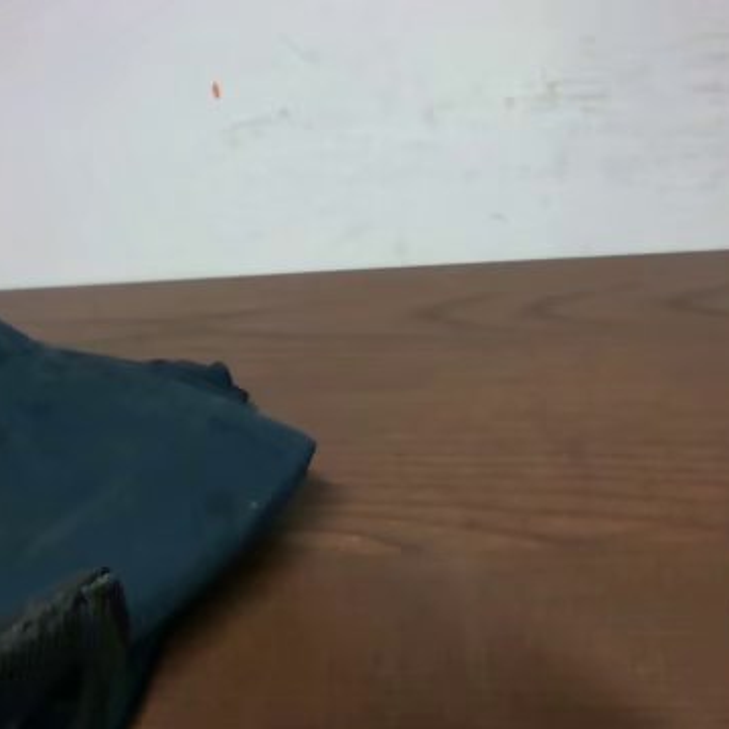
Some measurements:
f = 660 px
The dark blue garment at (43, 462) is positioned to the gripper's left.
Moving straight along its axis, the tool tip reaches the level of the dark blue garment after seventeen centimetres.
